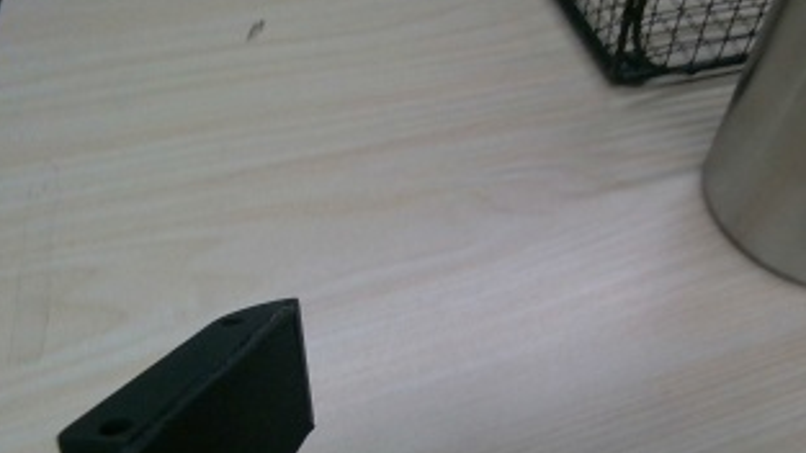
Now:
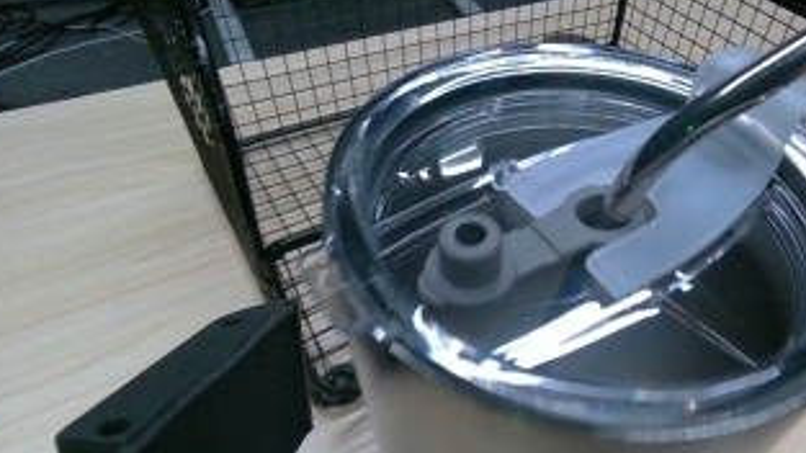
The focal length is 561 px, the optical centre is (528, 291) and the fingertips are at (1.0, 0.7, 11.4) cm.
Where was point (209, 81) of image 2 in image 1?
out of view
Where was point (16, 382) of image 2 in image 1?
[348, 26]
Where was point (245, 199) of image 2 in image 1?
out of view
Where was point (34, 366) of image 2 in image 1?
[360, 18]
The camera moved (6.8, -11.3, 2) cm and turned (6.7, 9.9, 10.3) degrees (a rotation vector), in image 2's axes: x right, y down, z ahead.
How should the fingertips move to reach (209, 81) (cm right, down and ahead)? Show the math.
In image 1: out of view, so can't triangulate
Estimated depth ≈ 13.9 cm
Right of the camera = (x − centre x) × depth ÷ focal length = (209 − 528) × 13.9 ÷ 561 = -7.9 cm
Down from the camera = (y − centre y) × depth ÷ focal length = (81 − 291) × 13.9 ÷ 561 = -5.2 cm
Offset = (right, down, depth) − fingertips = (-7.9, -5.2, 13.9) − (1.0, 0.7, 11.4) = (-8.9, -5.9, 2.5) cm
Is that point where the fingertips would close? no
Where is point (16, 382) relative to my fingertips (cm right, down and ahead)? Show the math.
In image 1: (348, 26)
Lens distortion: small
Corrected for the turn = (348, 26) rotated by (-6.7, -9.9, -10.3) degrees = (203, 130)
Shift in y = 130 − 382 = -252 px
Pixels from centre = 130 − 291 = -161 px
Depth = (focal length × move down − pixels from centre × move ahead) ÷ shift = (561 × (-11.3) − (-161) × 2) ÷ (-252) = (-6339.3 − (-322)) ÷ (-252) = -6017.3 ÷ (-252) = 23.9 cm
Right of the camera ≈ -22.0 cm
Down from the camera ≈ 3.9 cm
Offset = (right, down, depth) − fingertips = (-22.0, 3.9, 23.9) − (1.0, 0.7, 11.4) = (-23.0, 3.2, 12.5) cm
Is that point where the fingertips would close? no
